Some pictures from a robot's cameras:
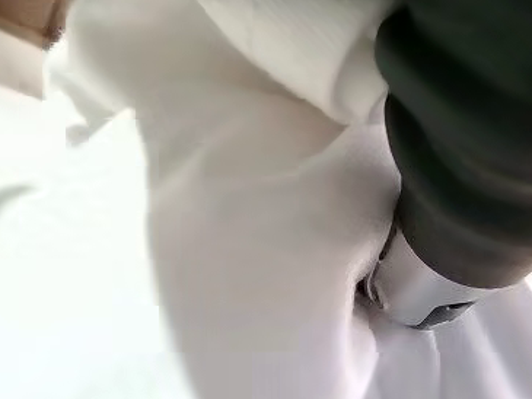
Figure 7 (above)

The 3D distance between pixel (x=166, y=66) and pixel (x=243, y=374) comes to 53 mm.
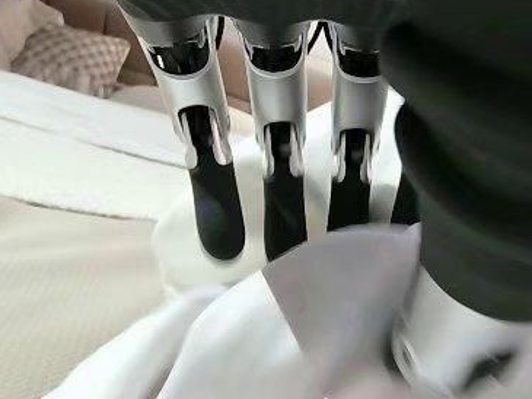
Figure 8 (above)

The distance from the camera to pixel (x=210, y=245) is 146 mm.
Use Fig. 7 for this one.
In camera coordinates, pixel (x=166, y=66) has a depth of 80 mm.
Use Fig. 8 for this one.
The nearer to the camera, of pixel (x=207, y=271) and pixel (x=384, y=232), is pixel (x=384, y=232).
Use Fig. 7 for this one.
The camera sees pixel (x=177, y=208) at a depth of 80 mm.
